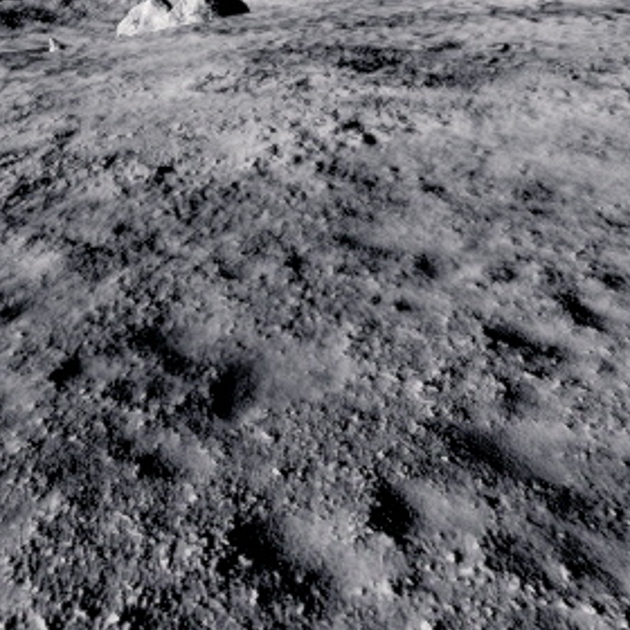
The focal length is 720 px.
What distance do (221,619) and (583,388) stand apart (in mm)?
4184

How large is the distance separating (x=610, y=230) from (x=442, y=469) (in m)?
6.41

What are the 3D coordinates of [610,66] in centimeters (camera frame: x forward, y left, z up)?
(2436, -937, 812)

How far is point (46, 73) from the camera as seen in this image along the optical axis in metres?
48.0

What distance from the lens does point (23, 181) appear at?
57.8ft

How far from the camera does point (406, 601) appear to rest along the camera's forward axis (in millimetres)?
4636

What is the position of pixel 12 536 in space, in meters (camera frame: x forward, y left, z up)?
(5.18, 2.27, -1.64)

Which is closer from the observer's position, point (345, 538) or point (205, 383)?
point (345, 538)

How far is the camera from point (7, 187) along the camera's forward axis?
17.1 meters

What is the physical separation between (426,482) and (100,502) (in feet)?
8.37

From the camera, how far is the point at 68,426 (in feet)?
21.9

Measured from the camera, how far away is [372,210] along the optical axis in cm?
1280

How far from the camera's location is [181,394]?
7.22 meters

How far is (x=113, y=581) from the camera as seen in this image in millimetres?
4774

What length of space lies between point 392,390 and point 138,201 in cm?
934

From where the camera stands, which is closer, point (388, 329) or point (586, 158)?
point (388, 329)

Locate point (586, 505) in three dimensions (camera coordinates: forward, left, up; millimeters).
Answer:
(5553, -1898, -1346)

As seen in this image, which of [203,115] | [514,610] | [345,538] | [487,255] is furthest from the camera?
[203,115]

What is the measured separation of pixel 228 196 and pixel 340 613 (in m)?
11.0

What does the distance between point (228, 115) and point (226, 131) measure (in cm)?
277

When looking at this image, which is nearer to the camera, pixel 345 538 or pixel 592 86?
pixel 345 538

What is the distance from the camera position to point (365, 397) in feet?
23.4

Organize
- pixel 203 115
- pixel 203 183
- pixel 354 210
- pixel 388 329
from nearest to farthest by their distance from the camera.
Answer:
pixel 388 329, pixel 354 210, pixel 203 183, pixel 203 115
